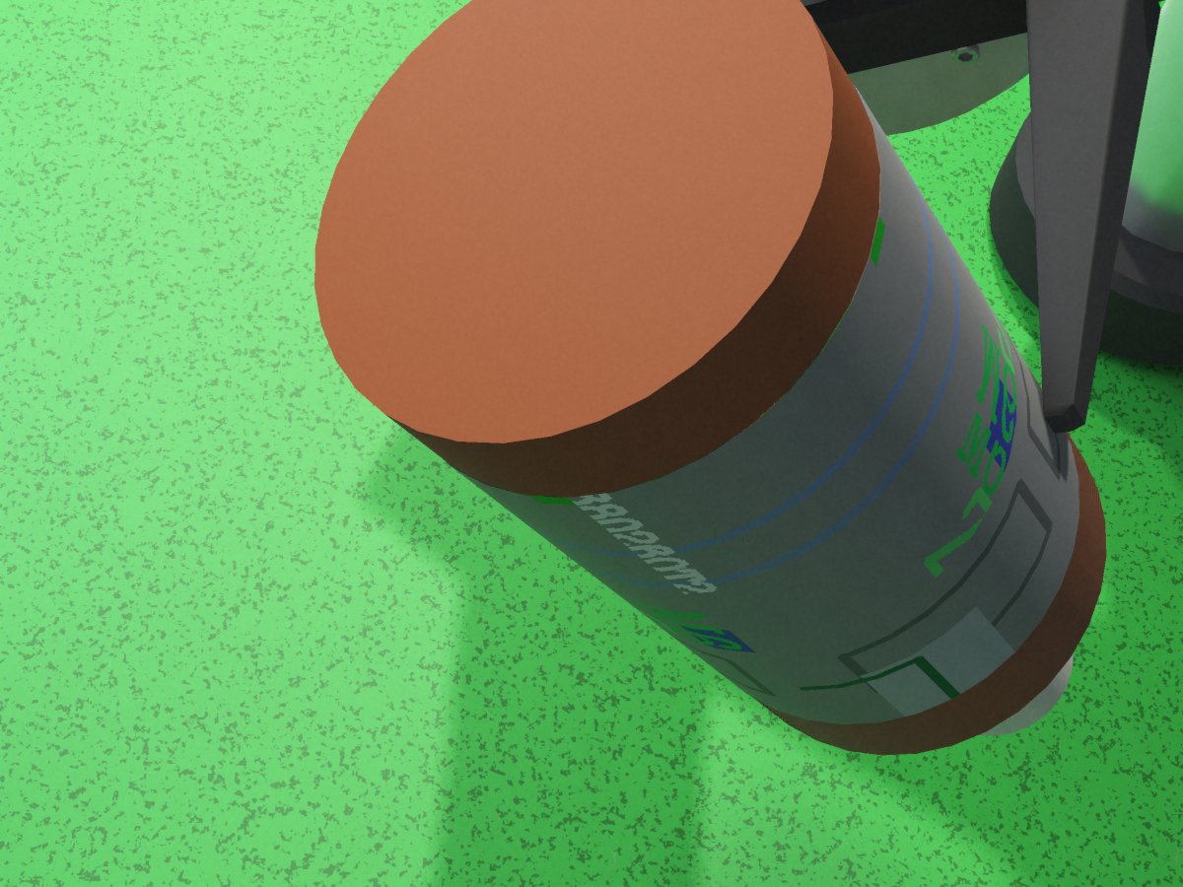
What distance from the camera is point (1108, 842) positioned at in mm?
509

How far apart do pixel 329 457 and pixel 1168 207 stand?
0.271m

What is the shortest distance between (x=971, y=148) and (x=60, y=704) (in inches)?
14.22

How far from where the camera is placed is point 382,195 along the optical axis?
0.731 feet

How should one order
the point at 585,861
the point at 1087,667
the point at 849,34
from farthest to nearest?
the point at 1087,667, the point at 585,861, the point at 849,34

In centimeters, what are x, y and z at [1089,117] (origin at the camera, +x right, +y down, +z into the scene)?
(7.5, -4.9, 27.6)

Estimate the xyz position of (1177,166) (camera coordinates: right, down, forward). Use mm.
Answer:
(179, -85, 556)

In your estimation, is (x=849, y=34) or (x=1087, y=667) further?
(x=1087, y=667)

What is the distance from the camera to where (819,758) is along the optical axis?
0.510 metres

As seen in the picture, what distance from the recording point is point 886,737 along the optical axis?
28.4 cm

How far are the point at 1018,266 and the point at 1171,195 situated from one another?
0.186 feet

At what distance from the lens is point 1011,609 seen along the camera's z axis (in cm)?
26.4

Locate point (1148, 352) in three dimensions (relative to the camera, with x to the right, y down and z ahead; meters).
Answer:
(0.181, -0.030, 0.593)

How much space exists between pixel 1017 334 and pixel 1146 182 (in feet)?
0.211

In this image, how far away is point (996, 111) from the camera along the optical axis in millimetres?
654

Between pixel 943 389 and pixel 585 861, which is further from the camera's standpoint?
pixel 585 861

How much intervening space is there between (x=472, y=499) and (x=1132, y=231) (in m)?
0.229

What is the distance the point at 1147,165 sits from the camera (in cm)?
56.5

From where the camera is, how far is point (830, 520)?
0.731 ft

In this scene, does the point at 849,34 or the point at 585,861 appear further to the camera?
the point at 585,861

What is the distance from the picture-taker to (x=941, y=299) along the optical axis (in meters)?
0.224

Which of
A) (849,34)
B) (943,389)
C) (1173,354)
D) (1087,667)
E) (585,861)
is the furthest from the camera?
(1173,354)
